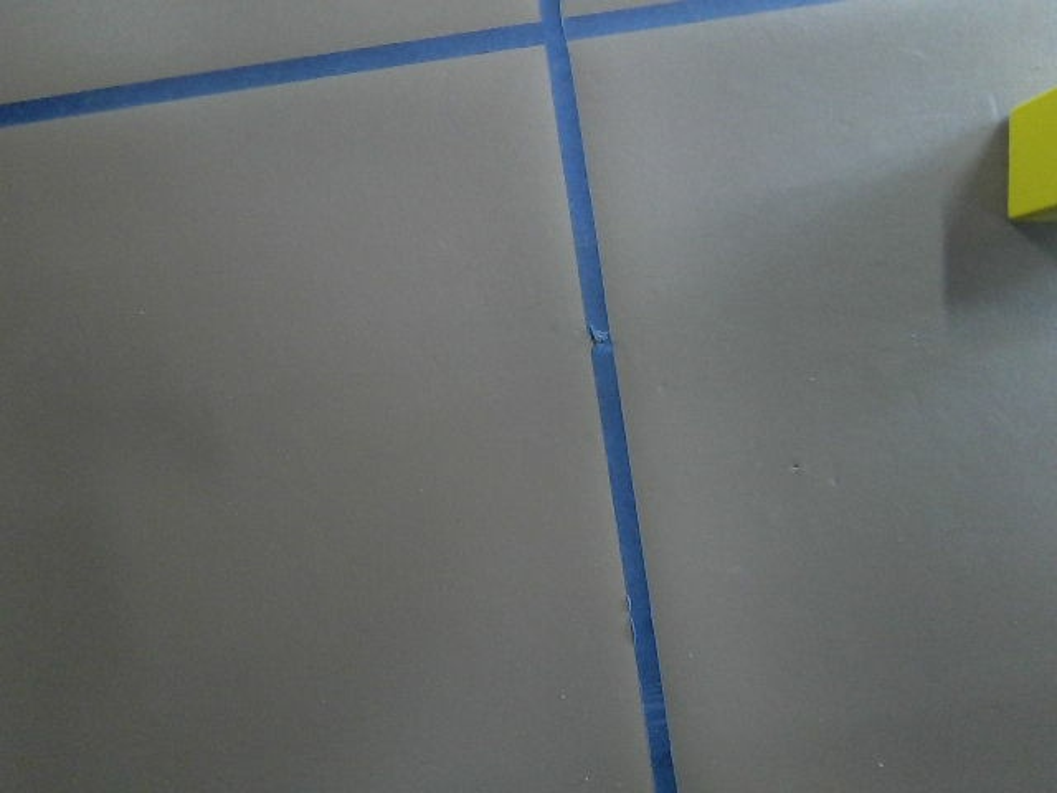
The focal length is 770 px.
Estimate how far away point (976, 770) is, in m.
0.345
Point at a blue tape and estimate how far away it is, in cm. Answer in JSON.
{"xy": [369, 58], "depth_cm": 33.3}
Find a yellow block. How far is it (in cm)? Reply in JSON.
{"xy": [1033, 123], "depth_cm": 32.1}
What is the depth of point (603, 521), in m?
0.340
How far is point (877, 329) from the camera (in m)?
0.339
